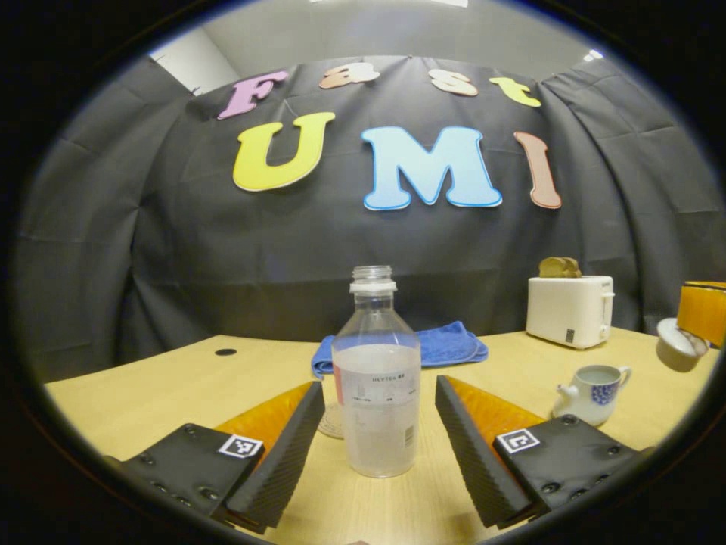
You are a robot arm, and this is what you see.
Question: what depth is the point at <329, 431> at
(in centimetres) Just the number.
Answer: 21.8

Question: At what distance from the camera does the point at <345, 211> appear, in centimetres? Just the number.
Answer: 58.8

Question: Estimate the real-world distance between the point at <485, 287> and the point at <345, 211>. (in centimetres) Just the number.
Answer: 41.4

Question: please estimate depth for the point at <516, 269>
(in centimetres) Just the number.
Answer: 54.5

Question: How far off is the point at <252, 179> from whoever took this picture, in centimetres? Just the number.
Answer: 60.8

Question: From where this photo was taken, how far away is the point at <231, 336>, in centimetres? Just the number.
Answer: 61.6

